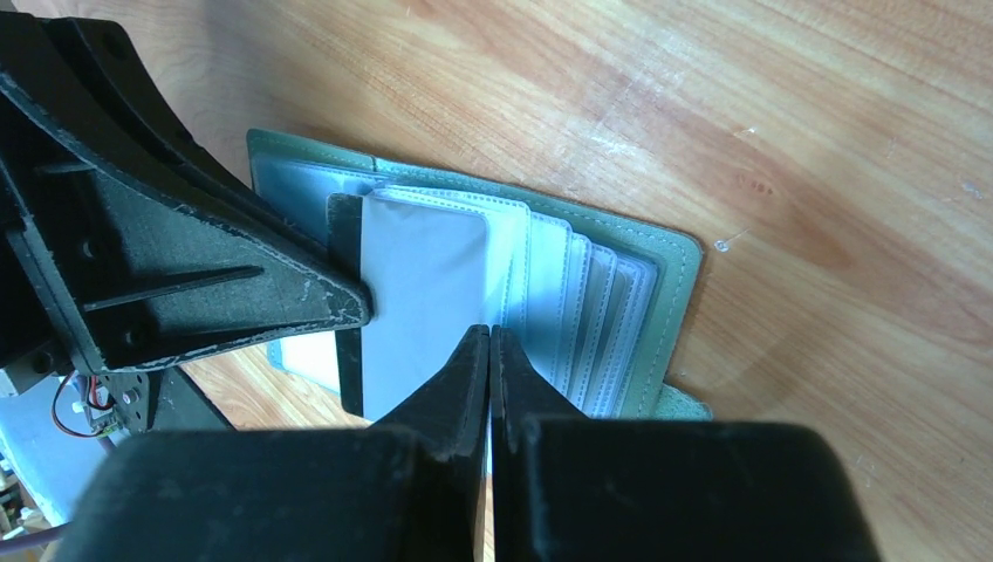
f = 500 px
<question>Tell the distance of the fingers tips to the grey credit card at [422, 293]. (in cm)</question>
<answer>2.2 cm.</answer>
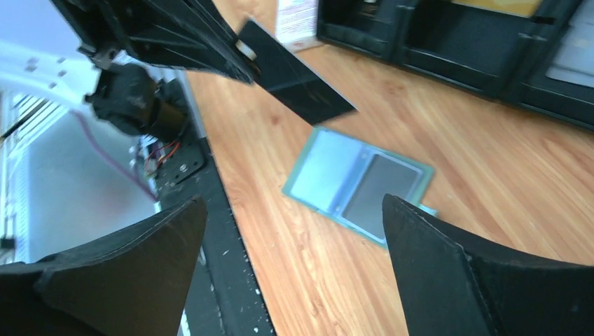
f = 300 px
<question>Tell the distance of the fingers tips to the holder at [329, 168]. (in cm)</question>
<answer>23.4 cm.</answer>
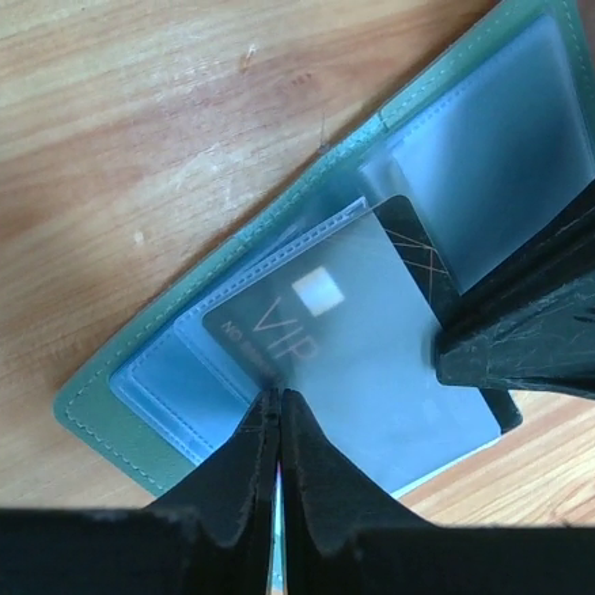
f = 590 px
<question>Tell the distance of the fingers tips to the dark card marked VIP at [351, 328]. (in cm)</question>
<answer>2.6 cm.</answer>
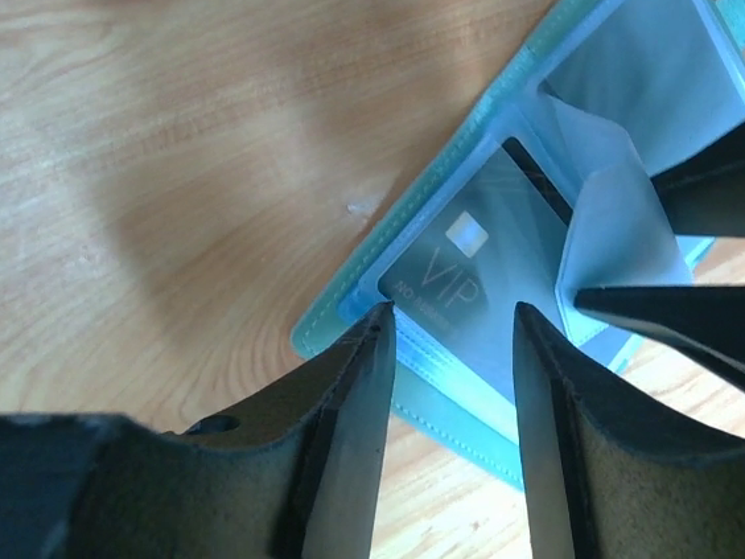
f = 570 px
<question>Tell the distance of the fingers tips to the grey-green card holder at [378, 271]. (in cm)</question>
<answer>2.2 cm.</answer>
